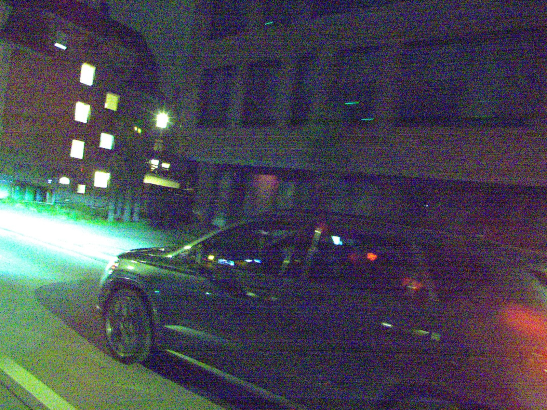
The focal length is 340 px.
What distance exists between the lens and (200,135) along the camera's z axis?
16.5 metres

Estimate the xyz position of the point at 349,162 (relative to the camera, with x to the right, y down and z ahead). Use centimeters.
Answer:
(229, -123, 1034)

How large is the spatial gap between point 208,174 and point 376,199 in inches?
359

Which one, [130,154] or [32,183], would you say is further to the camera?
[32,183]

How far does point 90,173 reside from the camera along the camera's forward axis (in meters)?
26.5

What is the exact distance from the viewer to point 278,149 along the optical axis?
1409cm

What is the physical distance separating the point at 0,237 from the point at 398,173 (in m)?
12.8

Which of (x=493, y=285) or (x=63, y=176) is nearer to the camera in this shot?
(x=493, y=285)

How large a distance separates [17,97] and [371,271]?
27558 mm

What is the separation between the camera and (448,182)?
12.5 meters

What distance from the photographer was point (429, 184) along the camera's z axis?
41.8 ft

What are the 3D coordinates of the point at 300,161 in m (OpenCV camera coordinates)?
(1.06, -1.66, 13.52)

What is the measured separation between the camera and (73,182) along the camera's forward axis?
25.6 meters

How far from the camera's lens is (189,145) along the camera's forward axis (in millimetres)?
16925

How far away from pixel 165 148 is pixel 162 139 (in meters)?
1.30

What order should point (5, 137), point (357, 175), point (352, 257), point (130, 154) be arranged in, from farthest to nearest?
point (5, 137), point (130, 154), point (357, 175), point (352, 257)

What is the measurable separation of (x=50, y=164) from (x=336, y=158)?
910 inches

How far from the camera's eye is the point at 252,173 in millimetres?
17127

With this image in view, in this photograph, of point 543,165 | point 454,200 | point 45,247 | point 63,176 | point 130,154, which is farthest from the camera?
point 63,176

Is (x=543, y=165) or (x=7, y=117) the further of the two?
(x=7, y=117)

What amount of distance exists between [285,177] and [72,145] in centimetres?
1868

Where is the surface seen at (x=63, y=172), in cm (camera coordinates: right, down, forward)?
(-1575, -233, 2493)

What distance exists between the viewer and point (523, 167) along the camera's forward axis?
393 inches
